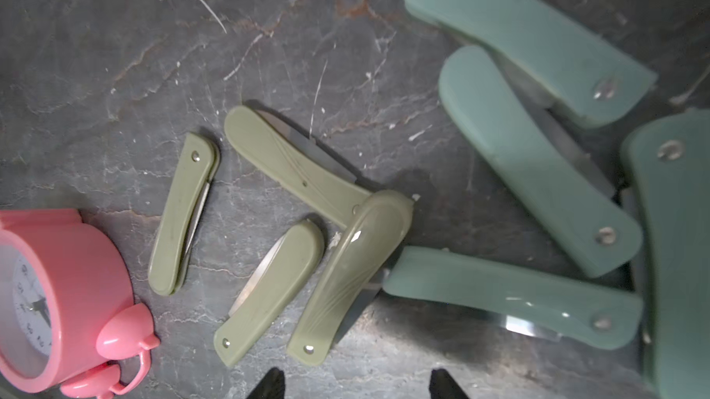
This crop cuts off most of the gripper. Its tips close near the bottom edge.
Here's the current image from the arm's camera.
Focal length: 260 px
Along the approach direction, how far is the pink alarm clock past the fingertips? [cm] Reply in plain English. Close to 5.7 centimeters.
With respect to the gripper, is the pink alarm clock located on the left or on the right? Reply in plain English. left
